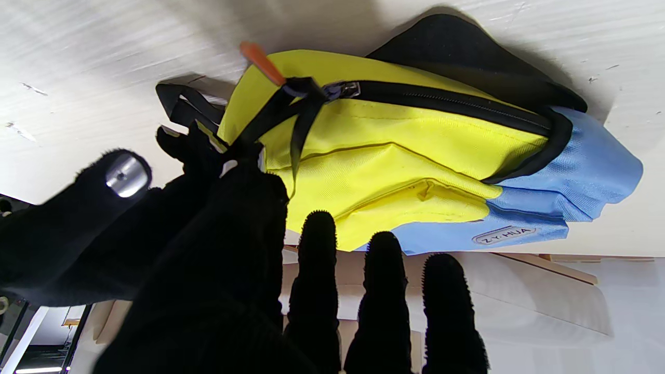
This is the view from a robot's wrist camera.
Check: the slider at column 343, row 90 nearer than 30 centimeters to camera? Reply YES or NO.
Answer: YES
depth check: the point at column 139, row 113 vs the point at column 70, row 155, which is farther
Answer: point at column 70, row 155
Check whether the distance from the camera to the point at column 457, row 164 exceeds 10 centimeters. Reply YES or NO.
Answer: YES
